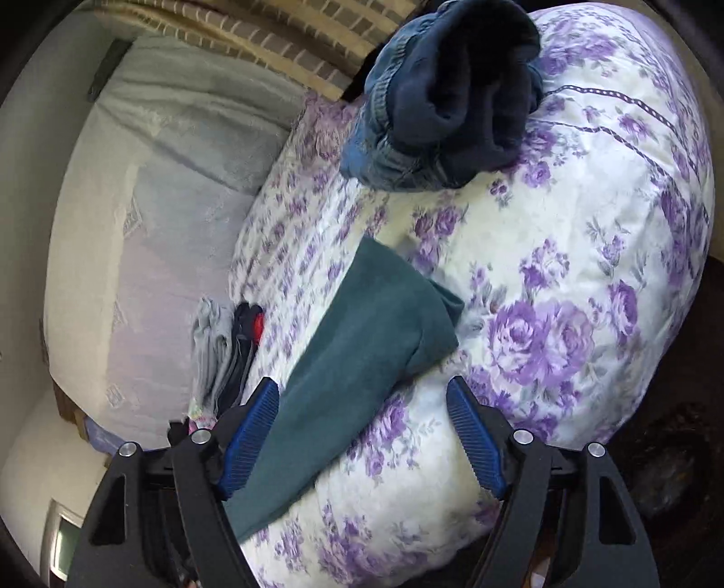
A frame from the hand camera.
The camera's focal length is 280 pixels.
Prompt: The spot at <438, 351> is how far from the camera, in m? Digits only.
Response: 0.119

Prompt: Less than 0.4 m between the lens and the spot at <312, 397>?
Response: Yes

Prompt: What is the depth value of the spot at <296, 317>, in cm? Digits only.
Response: 37.6

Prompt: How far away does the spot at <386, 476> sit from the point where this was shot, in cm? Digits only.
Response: 12.2

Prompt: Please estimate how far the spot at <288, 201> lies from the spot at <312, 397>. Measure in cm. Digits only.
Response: 70.6

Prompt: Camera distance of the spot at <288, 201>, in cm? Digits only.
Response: 74.0

